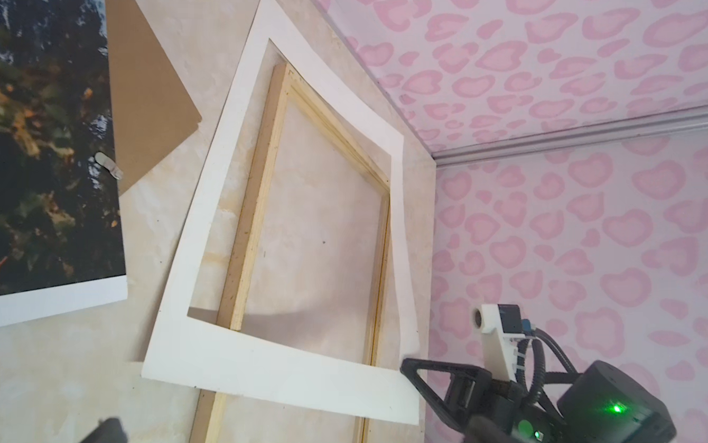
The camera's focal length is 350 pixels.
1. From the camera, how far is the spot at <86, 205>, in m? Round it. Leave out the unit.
0.22
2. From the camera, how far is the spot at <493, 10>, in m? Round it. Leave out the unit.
0.57
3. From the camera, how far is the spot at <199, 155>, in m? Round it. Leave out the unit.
0.31
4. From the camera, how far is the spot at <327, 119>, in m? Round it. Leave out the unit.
0.48
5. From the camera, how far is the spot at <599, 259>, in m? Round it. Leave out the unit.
0.82
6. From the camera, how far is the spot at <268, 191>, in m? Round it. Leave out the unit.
0.37
